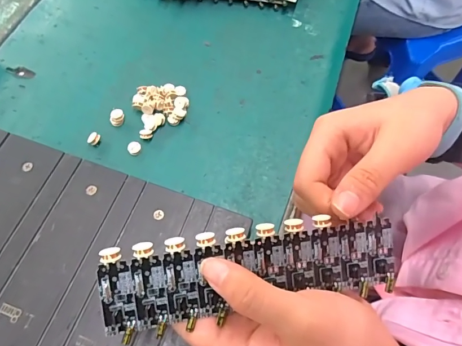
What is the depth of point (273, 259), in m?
0.182
